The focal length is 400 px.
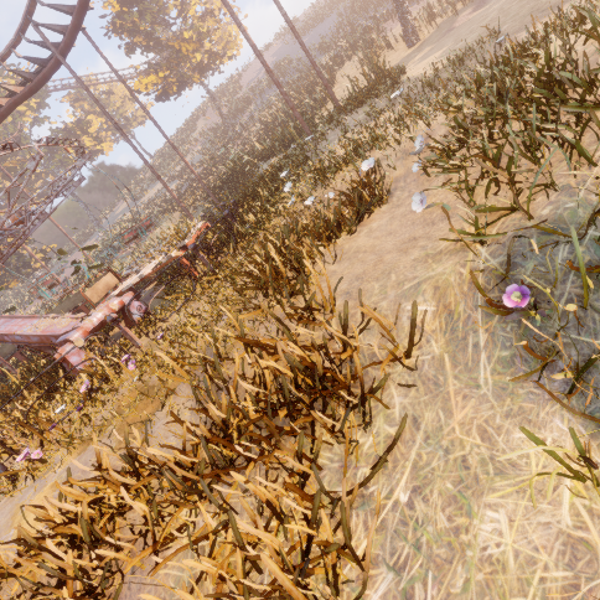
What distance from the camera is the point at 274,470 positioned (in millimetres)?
2656

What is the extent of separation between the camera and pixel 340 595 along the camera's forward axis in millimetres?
1878

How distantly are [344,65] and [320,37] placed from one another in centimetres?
1626

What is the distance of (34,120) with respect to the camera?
4879 centimetres

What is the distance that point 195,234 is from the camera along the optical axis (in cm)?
981

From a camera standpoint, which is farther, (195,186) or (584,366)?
(195,186)

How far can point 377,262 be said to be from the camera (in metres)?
3.77

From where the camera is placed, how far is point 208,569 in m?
2.09

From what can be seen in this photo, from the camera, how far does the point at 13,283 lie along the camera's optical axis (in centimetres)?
3636

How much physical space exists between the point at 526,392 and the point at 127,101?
6932 cm

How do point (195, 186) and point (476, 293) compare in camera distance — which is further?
point (195, 186)

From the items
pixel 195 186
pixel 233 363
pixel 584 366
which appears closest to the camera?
pixel 584 366

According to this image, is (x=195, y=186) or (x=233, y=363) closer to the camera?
(x=233, y=363)

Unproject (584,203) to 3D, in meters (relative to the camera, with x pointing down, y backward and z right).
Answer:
(-0.53, -2.03, 1.58)

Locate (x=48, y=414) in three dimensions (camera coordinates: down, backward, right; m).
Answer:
(1.59, -6.09, -3.52)

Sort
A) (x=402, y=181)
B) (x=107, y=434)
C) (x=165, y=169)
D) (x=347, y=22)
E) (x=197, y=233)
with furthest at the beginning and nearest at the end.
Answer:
(x=165, y=169), (x=347, y=22), (x=197, y=233), (x=402, y=181), (x=107, y=434)

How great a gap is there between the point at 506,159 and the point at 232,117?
4925 cm

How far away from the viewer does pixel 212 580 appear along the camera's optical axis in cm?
229

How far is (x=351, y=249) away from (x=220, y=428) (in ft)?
8.28

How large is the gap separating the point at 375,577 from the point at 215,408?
1.48 metres

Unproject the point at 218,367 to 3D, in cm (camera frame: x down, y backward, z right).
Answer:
(51, -318, -61)

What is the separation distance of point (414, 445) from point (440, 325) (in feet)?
2.50

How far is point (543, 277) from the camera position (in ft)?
6.83
